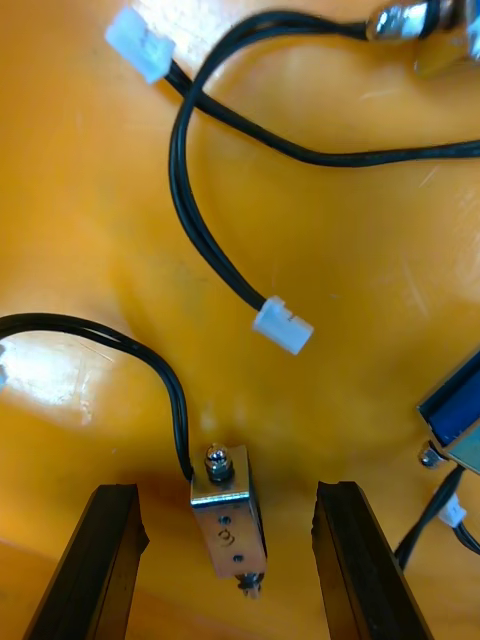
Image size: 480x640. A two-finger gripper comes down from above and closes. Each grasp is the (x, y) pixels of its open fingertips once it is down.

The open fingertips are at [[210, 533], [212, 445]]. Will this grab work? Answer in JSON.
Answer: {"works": false, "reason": "too_narrow"}

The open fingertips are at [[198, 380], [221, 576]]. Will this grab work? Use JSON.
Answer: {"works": true}

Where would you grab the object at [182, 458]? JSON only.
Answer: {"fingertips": [[161, 499], [302, 480]]}

